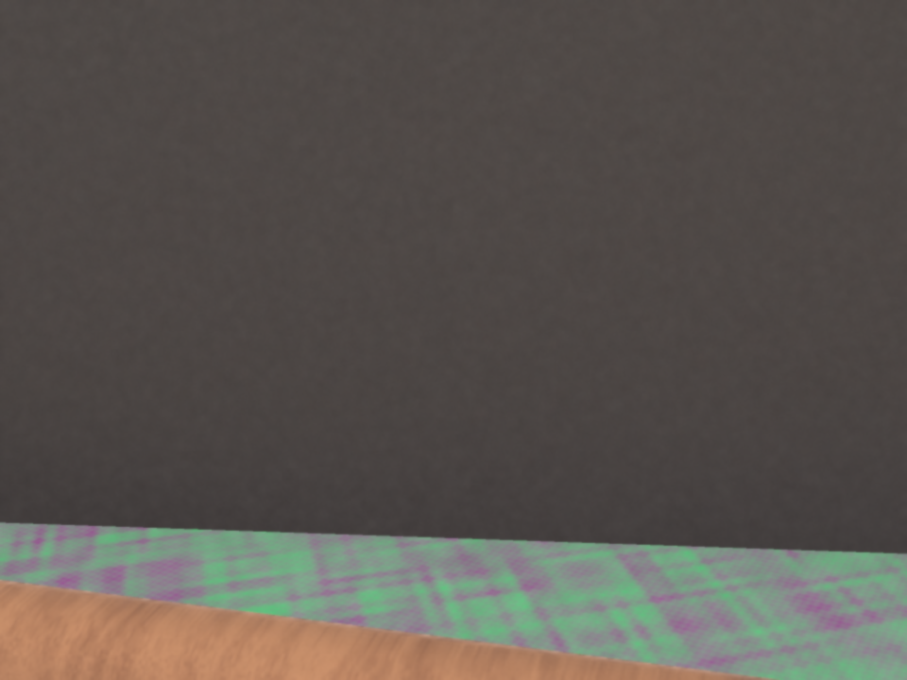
Operator: If you stretched a string from point (225, 472) straight to point (211, 411), how long would it be?
Robot: 15 millimeters
Operator: I'm trying to tell which is farther from the camera, point (225, 472) or point (898, 124).
Robot: Point (225, 472)
Operator: What is the depth value of point (211, 411)?
Robot: 272 millimeters
Operator: How far back from the lens is point (419, 217)?
Robot: 251 millimeters
Operator: Where along the depth axis is point (550, 6), counting from the camera?
Robot: 234 millimeters
